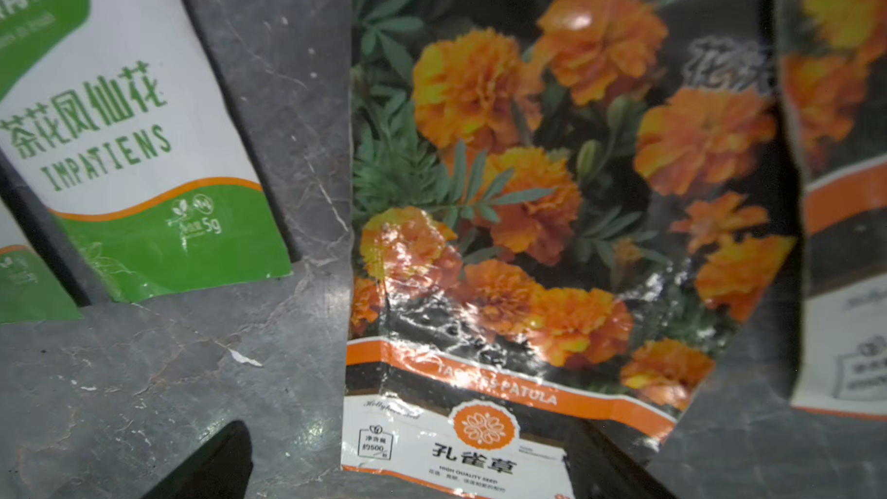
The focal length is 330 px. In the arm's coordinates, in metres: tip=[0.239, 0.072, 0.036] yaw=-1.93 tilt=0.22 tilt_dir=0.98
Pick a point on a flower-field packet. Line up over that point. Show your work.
Flower-field packet: pixel (87, 79)
Spot straight below the gripper: (429, 366)
Gap right in the picture: about -0.111 m
Gap up in the picture: about 0.089 m
Picture right, in the arm's axes = (cos(yaw), sin(yaw)) = (cos(-1.93), sin(-1.93)) = (-0.352, -0.936)
Picture up, in the arm's axes = (-sin(yaw), cos(yaw)) = (0.936, -0.352)
Move = gap right * picture right + gap up * picture up = -0.111 * (-0.352, -0.936) + 0.089 * (0.936, -0.352) = (0.122, 0.073) m
Target = tip + move = (0.239, 0.072) + (0.122, 0.073) = (0.361, 0.145) m
Length of the move = sqrt(0.122^2 + 0.073^2) = 0.142 m
Lined up already (within 0.02 m)? 0.142 >= 0.02, so no
